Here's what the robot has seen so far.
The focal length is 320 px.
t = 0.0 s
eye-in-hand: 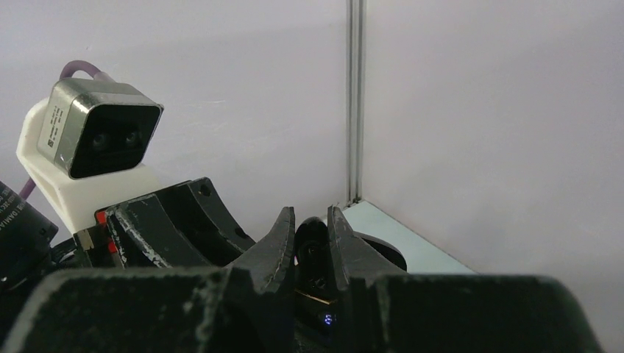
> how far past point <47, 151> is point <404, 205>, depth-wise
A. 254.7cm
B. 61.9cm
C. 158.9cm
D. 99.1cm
B. 61.9cm
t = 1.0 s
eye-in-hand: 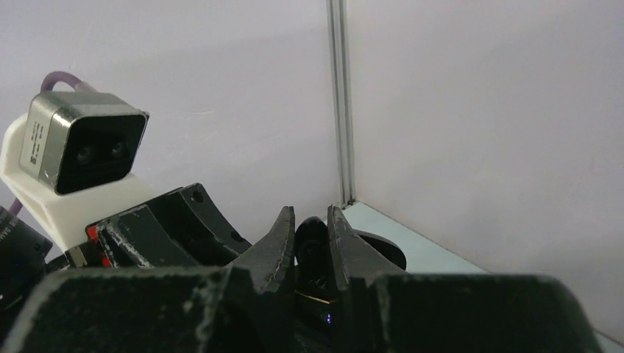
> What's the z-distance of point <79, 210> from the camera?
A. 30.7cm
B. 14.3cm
B. 14.3cm
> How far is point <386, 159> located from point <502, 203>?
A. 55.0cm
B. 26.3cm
B. 26.3cm
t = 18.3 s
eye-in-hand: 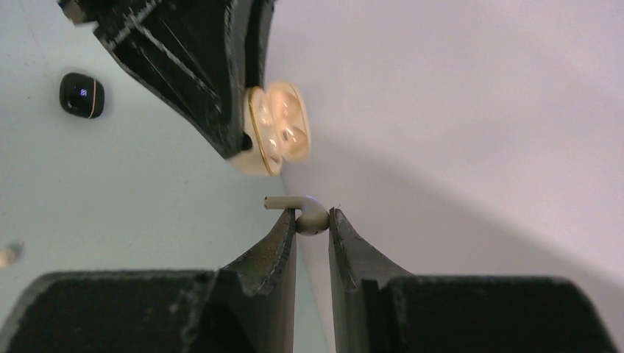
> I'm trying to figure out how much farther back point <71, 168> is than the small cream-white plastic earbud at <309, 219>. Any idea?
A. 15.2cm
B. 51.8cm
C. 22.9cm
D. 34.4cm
C. 22.9cm
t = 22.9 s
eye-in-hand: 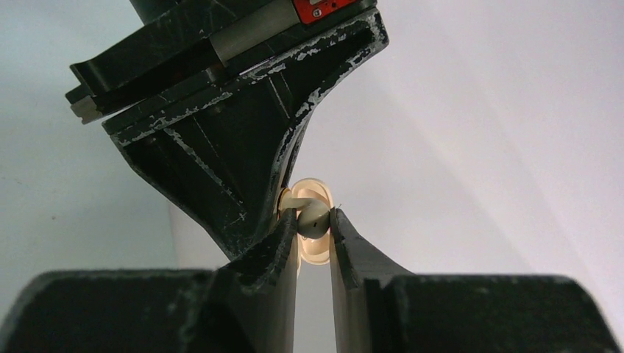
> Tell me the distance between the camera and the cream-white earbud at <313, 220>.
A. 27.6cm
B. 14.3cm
B. 14.3cm
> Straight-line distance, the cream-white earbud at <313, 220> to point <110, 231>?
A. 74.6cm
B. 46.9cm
B. 46.9cm
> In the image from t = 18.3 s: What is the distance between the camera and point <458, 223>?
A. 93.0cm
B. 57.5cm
B. 57.5cm
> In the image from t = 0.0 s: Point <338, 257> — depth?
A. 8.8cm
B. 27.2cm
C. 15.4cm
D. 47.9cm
A. 8.8cm
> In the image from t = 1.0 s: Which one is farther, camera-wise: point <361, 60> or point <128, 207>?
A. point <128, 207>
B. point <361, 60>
B. point <361, 60>
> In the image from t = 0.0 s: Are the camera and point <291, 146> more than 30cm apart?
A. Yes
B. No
A. Yes
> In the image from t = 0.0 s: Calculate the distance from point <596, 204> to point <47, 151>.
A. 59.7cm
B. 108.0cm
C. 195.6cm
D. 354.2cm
A. 59.7cm
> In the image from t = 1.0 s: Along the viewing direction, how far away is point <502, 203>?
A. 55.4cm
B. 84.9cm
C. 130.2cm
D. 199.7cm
A. 55.4cm
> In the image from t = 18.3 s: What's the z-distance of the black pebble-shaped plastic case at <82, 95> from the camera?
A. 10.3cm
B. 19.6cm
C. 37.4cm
C. 37.4cm
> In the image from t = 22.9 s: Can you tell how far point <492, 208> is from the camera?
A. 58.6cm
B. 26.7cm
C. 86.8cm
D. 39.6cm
A. 58.6cm
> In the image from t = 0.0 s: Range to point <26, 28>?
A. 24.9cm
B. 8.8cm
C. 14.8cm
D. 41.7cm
D. 41.7cm
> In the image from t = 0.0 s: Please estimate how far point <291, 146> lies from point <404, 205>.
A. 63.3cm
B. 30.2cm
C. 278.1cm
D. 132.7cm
B. 30.2cm
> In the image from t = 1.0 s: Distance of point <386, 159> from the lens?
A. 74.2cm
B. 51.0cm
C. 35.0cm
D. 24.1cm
A. 74.2cm
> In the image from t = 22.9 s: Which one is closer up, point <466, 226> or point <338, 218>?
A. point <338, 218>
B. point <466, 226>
A. point <338, 218>
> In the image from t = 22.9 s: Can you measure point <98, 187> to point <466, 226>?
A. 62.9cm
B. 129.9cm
A. 62.9cm
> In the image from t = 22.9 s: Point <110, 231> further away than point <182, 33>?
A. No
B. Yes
B. Yes
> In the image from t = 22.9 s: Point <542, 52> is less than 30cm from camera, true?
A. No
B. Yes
A. No
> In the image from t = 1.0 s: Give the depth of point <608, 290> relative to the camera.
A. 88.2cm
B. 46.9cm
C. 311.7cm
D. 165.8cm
B. 46.9cm
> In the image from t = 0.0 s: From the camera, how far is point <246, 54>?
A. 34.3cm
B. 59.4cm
B. 59.4cm
